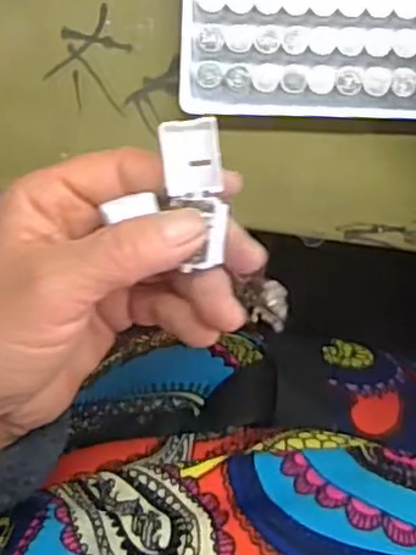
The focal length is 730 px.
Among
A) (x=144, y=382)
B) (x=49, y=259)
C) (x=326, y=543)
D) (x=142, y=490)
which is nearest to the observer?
(x=49, y=259)

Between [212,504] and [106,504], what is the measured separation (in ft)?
0.156

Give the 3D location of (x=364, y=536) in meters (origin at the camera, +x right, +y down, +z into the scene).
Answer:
(0.055, 0.092, 0.278)

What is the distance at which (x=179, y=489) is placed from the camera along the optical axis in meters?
0.317

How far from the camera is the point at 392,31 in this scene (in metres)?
0.300

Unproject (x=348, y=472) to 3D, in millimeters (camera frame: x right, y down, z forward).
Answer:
(55, 76, 303)

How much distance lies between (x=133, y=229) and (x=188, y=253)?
21mm

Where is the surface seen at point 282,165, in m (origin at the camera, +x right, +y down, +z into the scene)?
(0.032, -0.049, 0.316)

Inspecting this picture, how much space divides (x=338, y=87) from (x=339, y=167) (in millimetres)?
36

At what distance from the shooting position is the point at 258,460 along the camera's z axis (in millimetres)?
316

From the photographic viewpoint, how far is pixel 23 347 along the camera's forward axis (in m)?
0.242

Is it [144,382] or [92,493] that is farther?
[144,382]

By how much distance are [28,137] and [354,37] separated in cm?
14.3

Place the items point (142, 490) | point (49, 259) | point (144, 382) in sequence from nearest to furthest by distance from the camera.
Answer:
point (49, 259), point (142, 490), point (144, 382)

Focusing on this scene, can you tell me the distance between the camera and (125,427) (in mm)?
418

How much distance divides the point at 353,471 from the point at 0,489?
5.40 inches

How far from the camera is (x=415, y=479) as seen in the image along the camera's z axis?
30.1cm

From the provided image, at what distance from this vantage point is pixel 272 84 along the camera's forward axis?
11.64 inches

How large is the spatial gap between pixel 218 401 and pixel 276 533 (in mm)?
125

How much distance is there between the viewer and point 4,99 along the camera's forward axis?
0.301 meters

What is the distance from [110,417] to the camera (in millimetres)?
423

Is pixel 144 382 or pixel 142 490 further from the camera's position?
pixel 144 382

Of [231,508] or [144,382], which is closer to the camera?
[231,508]
